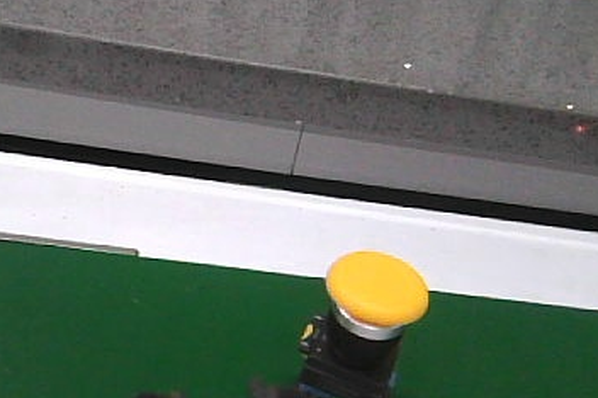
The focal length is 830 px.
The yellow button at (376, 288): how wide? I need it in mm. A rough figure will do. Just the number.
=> 38
